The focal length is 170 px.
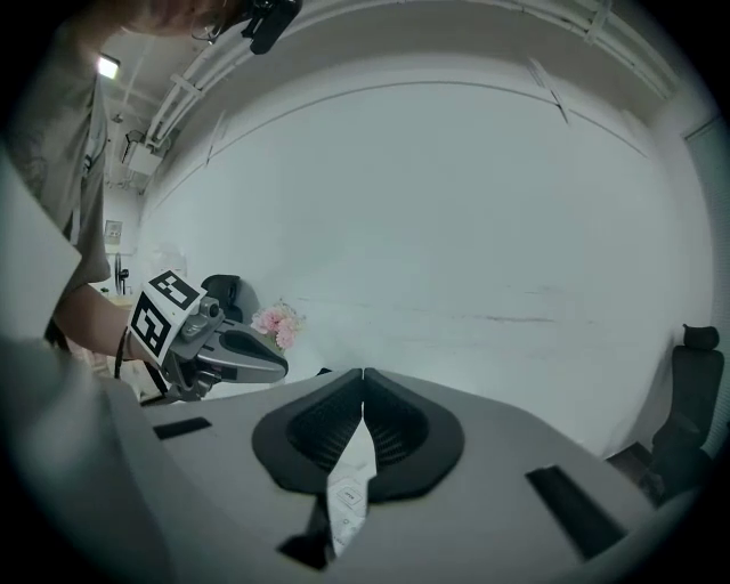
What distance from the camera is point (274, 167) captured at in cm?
68.7

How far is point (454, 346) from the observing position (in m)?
0.533

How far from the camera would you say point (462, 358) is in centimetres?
52.6

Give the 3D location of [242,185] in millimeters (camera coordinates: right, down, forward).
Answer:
(-699, -584, 758)

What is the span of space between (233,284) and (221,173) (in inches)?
32.92

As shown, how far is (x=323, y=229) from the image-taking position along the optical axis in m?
0.632

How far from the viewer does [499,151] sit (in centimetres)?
43.3

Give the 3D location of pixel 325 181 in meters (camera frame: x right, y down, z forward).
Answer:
(-0.164, -0.431, 0.618)

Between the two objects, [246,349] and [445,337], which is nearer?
[246,349]

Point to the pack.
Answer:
(348, 492)

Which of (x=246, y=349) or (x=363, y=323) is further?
(x=363, y=323)

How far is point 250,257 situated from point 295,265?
0.982ft

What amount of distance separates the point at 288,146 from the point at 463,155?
792 millimetres

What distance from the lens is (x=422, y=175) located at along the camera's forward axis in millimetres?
522

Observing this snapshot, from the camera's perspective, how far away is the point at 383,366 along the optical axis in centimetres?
60.3

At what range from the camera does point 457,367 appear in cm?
53.1

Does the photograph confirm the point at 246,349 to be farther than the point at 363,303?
No

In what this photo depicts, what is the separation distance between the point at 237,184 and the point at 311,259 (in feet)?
2.422
